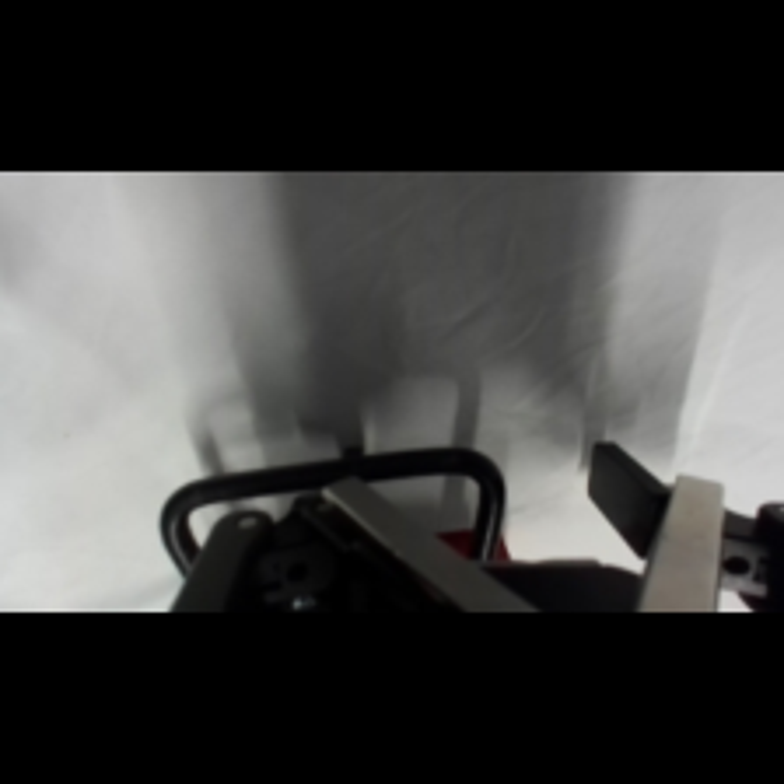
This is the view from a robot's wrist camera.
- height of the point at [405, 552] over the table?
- Roughly 72 mm.
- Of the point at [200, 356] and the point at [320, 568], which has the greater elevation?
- The point at [320, 568].
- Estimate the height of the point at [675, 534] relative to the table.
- Roughly 71 mm.
